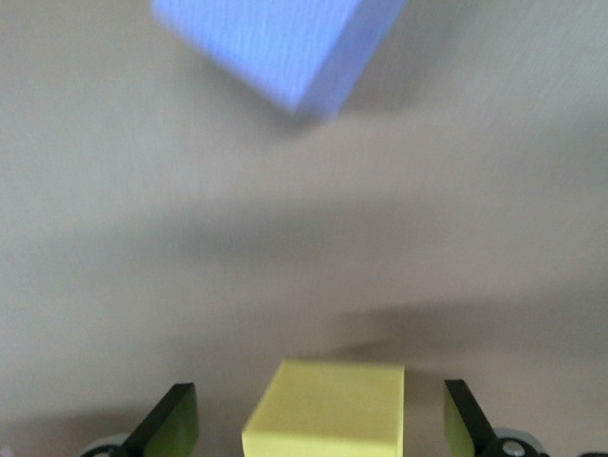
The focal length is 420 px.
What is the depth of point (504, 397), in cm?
20.8
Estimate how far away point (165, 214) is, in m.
0.22
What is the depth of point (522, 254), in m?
0.19
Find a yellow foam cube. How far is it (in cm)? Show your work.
Position in the image: (323, 430)
Endpoints: (246, 426), (402, 426)
Span in the image = 402 - 246 = 156 px
Actual span ≈ 5.6 cm
Depth = focal length * actual span / span in the image = 420 * 5.6 / 156 = 15.1 cm
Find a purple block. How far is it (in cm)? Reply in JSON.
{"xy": [299, 34], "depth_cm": 12.9}
